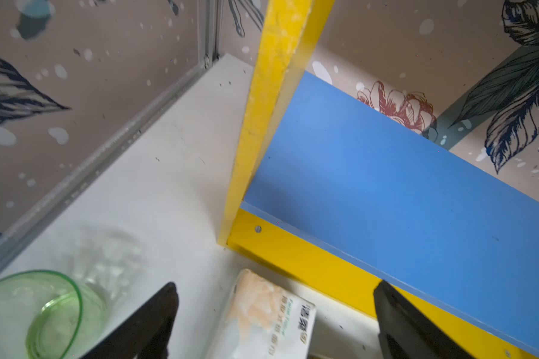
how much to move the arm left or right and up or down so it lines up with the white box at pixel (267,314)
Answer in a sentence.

Shift 0.010 meters left and 0.118 meters down.

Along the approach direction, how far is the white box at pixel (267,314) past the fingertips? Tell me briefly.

0.058 meters more.

